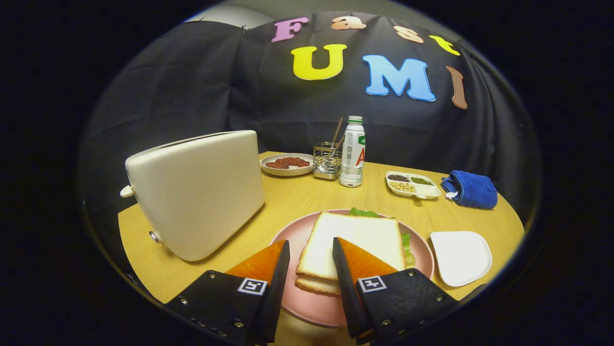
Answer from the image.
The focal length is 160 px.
The segment joining the browner crust at x=316, y=284 and pixel x=206, y=115 has a length of 108.3 cm.
The segment joining the round pink plate at x=421, y=254 and the cream smooth-sided toaster at x=196, y=192 has a length of 31.2 cm.
The segment joining the white bottle at x=352, y=154 and pixel x=237, y=245 has a length of 33.9 cm.
The segment joining pixel x=306, y=63 and pixel x=193, y=228 has a length of 95.3 cm.
The segment joining pixel x=407, y=160 and pixel x=360, y=150 has a length of 43.1 cm.
Looking through the camera, the browner crust at x=316, y=284 is about 12.2 cm away.
From where the picture was taken, the cream smooth-sided toaster at x=196, y=192 is about 15.5 cm away.
The estimated depth of the white bottle at x=352, y=154 from the camera is 37.9 cm.
